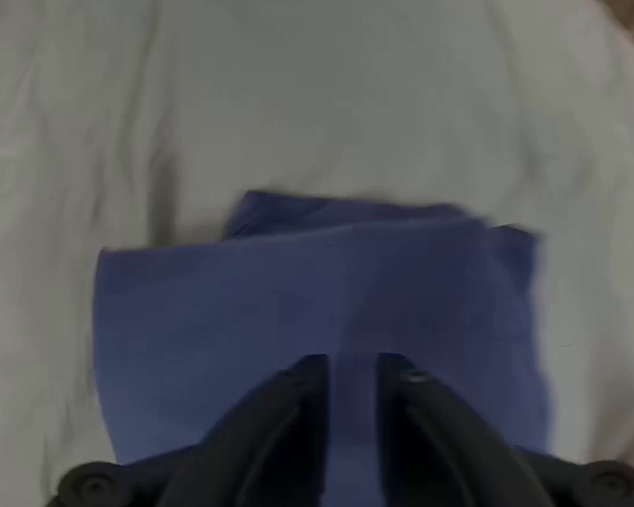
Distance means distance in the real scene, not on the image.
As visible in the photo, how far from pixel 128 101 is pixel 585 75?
0.48 metres

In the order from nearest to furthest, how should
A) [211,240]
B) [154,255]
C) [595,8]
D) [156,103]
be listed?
1. [154,255]
2. [211,240]
3. [156,103]
4. [595,8]

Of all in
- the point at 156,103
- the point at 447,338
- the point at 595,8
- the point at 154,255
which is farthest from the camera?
the point at 595,8

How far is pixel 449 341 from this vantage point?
12.9 cm

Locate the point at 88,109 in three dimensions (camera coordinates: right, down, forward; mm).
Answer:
(-191, -111, 216)

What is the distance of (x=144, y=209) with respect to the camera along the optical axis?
19.7cm

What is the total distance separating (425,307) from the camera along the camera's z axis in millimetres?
133

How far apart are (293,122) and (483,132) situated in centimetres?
14.6

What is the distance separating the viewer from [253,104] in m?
0.22

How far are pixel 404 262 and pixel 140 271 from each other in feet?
0.44

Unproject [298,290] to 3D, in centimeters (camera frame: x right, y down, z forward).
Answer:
(-0.8, 1.6, 13.9)

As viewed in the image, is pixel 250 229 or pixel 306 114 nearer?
pixel 250 229

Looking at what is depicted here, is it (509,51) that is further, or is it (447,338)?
(509,51)

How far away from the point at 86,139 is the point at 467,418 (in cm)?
28.5

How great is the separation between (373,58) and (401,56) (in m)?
0.03

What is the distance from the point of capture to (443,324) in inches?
5.13

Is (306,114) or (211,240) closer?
(211,240)

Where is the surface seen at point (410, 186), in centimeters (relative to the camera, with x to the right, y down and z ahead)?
(6.1, -4.4, 20.8)

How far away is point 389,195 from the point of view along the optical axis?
0.21m

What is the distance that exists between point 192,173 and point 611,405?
1.370 ft

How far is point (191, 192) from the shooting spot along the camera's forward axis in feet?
0.66

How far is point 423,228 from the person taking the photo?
142 mm

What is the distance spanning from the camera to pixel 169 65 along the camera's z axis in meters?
0.23
